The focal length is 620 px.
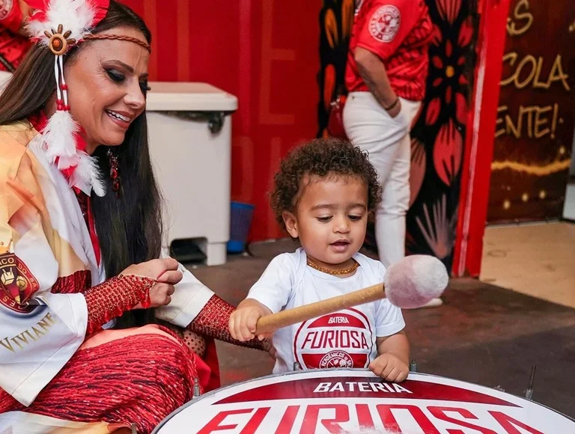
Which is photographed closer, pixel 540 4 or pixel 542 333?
pixel 542 333

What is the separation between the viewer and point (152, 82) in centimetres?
316

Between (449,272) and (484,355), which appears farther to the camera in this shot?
(449,272)

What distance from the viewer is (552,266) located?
3387mm

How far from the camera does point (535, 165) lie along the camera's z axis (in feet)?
14.1

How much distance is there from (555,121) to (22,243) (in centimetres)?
412

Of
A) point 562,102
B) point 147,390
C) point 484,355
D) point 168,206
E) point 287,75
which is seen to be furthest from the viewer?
point 562,102

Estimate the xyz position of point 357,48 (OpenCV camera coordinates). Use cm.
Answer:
(25, -60, 219)

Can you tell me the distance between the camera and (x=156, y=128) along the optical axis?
284cm

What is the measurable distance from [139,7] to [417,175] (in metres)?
1.58

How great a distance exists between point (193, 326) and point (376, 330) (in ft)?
1.29

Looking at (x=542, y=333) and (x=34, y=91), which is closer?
(x=34, y=91)

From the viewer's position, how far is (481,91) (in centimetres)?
285

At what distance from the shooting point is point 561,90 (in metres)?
4.32

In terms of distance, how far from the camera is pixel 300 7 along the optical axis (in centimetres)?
337

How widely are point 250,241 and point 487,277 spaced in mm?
1310

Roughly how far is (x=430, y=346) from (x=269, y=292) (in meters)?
1.27

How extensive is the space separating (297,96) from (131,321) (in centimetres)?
241

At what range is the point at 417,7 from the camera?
215 centimetres

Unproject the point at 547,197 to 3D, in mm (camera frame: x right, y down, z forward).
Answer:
(1869, -137, 4449)

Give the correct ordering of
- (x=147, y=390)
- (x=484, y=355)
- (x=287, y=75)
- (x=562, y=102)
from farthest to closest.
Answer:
(x=562, y=102) > (x=287, y=75) > (x=484, y=355) > (x=147, y=390)

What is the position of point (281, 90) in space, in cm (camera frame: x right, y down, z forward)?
(-3, -71, 346)

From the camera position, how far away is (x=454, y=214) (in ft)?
9.80
